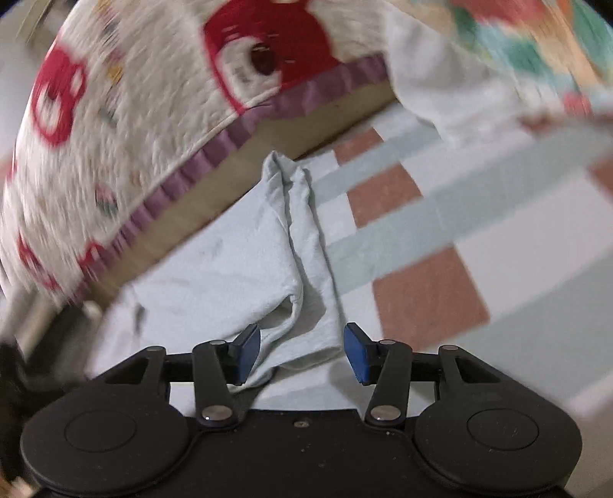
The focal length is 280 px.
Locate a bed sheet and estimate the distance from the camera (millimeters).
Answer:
[432, 291], 168 millimeters

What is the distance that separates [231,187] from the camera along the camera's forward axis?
0.484m

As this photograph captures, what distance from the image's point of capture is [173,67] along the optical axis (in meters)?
0.326

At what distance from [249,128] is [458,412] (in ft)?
1.426

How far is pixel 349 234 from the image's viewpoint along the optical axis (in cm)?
25.5

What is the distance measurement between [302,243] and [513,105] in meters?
0.276

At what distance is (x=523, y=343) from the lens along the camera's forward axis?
0.358ft

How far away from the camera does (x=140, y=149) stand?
1.370 ft

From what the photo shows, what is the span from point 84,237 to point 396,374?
734 mm

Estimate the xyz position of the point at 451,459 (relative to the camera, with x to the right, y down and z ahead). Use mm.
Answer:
(28, 36, 38)

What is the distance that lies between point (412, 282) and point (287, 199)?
0.719 feet

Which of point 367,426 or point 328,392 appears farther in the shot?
point 328,392

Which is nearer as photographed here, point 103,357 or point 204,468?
point 204,468

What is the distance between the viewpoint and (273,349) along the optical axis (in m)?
0.212

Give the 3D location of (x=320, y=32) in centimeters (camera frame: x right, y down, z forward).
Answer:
(2.8, -31.8, 29.5)

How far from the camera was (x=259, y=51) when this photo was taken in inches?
11.66

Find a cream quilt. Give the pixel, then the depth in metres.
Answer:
[127, 126], 0.385 metres

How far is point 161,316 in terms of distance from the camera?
0.396 meters

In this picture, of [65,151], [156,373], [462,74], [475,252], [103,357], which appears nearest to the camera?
[156,373]
